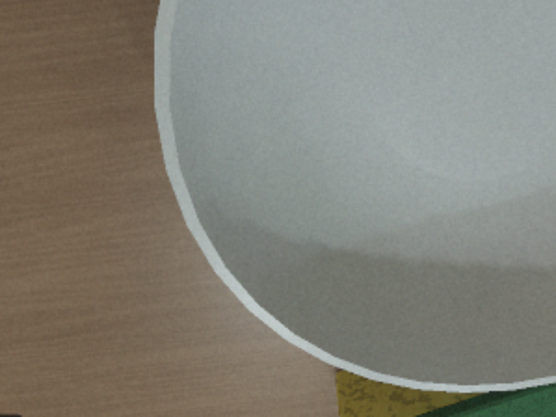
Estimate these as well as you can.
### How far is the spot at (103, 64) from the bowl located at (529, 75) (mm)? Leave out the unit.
114

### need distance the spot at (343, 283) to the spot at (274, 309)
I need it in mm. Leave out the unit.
28

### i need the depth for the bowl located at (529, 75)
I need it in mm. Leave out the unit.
160

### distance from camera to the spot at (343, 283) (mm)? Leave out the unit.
172

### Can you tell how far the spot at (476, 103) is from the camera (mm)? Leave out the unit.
164

